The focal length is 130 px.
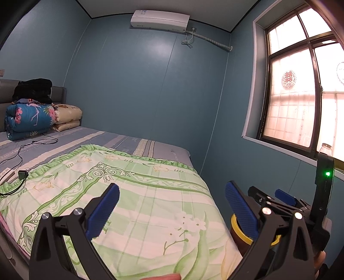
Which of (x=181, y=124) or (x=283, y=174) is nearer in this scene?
(x=283, y=174)

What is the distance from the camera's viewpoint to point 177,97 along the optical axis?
1.775 metres

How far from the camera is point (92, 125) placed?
1821mm

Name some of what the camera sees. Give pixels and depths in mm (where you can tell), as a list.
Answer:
- green floral bedspread [133, 194]: 560 mm
- bottle [326, 148]
- window [301, 107]
- air conditioner [160, 18]

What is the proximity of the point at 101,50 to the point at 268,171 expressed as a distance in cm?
265.3

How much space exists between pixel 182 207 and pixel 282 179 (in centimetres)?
58.0

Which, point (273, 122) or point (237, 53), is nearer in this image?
point (273, 122)

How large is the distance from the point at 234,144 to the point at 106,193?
129.0 cm

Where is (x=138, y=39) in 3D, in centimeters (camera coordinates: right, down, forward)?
(-53.0, -169.3, 153.8)

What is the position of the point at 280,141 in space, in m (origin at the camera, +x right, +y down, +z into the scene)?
(0.832, -0.038, 0.769)

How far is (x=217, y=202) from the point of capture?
4.075 ft

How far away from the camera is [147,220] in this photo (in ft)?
1.393

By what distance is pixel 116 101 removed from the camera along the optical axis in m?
1.757

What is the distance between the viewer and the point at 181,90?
5.753 feet

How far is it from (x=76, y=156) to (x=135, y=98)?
4.247 ft

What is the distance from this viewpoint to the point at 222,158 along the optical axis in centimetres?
139.8

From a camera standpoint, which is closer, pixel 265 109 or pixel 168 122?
pixel 265 109

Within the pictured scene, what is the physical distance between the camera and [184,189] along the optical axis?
669mm
